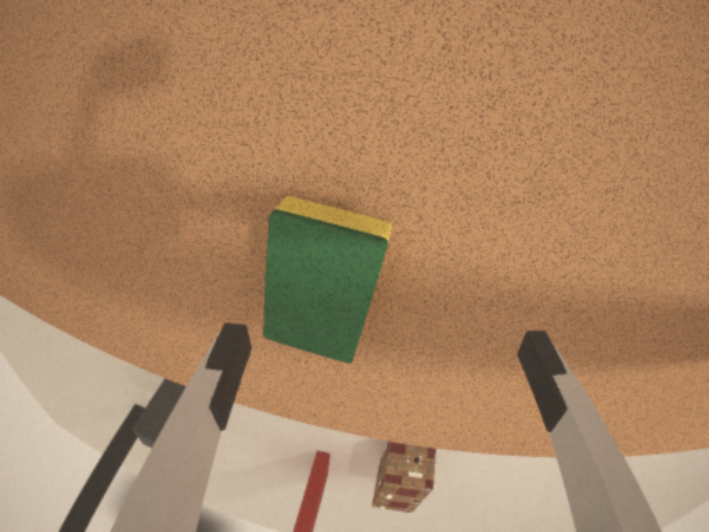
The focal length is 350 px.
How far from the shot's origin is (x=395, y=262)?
208 mm

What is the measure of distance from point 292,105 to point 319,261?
8.4cm

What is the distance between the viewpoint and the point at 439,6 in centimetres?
12.7

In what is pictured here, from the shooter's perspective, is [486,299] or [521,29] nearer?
[521,29]

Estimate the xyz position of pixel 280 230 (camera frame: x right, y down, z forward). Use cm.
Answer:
(-3.9, -1.8, 18.0)

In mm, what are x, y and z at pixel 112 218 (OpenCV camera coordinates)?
(-194, -38, 233)

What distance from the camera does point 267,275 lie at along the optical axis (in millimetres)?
198

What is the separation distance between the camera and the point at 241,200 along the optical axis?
0.203 meters

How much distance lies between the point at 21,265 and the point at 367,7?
1.621 ft

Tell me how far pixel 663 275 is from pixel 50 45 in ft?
1.555

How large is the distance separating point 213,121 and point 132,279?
0.570ft

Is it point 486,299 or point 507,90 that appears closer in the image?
point 507,90

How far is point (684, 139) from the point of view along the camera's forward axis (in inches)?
4.93

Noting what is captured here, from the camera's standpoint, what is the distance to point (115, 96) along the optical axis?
17.6cm

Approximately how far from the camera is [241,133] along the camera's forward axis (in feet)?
0.590

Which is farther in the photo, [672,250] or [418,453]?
[418,453]

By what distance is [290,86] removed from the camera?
161 millimetres
